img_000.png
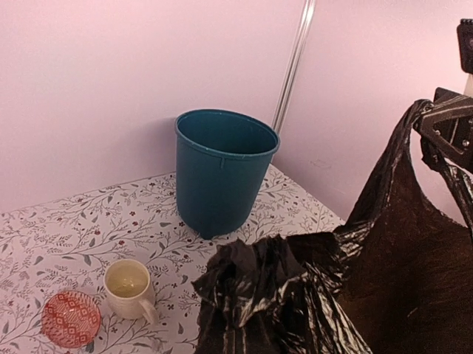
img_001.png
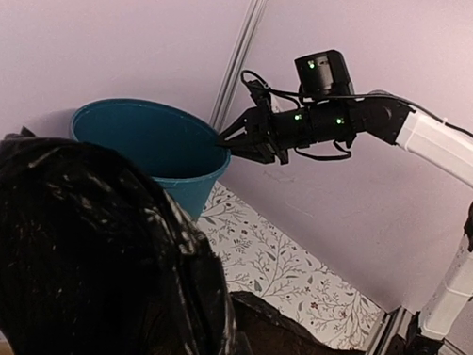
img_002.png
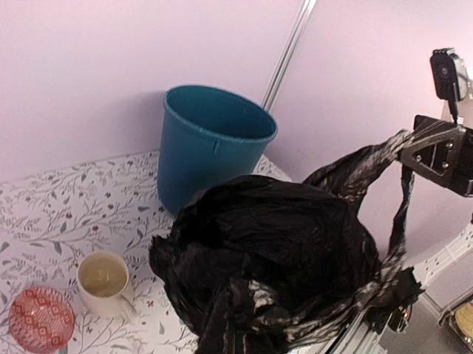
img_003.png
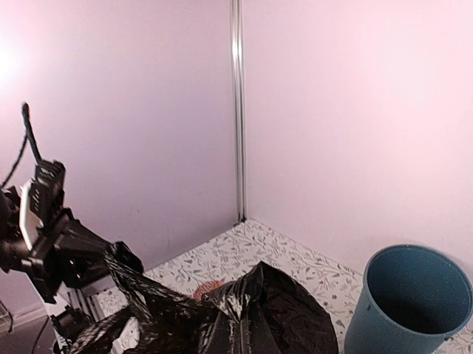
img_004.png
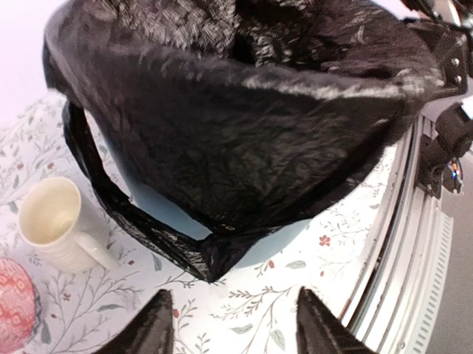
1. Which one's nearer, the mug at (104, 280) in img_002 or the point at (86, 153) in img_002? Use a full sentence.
Measured from the camera, the closer of the mug at (104, 280) in img_002 and the point at (86, 153) in img_002 is the mug at (104, 280) in img_002.
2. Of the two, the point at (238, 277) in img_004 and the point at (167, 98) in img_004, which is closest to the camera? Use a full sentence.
Comparing how far the point at (238, 277) in img_004 and the point at (167, 98) in img_004 are from the camera, the nearer is the point at (167, 98) in img_004.
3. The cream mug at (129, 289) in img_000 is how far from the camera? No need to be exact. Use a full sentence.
Seen from the camera, the cream mug at (129, 289) in img_000 lies at a depth of 46 cm.
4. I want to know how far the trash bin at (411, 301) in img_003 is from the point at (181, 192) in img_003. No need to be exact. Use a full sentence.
In the real scene, the trash bin at (411, 301) in img_003 and the point at (181, 192) in img_003 are separated by 79 cm, point to point.
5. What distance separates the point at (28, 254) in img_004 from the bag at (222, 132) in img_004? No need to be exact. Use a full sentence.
The estimated distance from the bag at (222, 132) in img_004 to the point at (28, 254) in img_004 is 37 cm.
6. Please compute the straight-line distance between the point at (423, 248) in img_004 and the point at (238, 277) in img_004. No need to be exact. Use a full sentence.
Between the point at (423, 248) in img_004 and the point at (238, 277) in img_004, the distance is 31 cm.
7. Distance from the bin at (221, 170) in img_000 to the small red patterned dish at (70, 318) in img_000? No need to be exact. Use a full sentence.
Measured in 3D, the distance from the small red patterned dish at (70, 318) in img_000 to the bin at (221, 170) in img_000 is 43 cm.
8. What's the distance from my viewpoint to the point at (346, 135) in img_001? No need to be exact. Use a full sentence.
The picture puts the point at (346, 135) in img_001 at a depth of 43 cm.
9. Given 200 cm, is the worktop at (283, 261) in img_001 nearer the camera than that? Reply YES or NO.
YES.
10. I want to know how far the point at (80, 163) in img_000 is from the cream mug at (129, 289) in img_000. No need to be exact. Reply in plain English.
Straight-line distance, the point at (80, 163) in img_000 to the cream mug at (129, 289) in img_000: 38 cm.
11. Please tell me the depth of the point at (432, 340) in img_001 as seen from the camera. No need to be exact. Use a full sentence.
From the lens, the point at (432, 340) in img_001 is about 44 cm away.
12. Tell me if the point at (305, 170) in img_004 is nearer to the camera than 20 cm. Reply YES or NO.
YES.
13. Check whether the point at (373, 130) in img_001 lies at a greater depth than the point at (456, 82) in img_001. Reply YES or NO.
NO.
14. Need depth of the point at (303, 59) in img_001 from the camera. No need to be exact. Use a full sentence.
From the lens, the point at (303, 59) in img_001 is about 41 cm away.
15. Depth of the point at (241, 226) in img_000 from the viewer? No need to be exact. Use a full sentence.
The distance from the camera to the point at (241, 226) in img_000 is 66 cm.
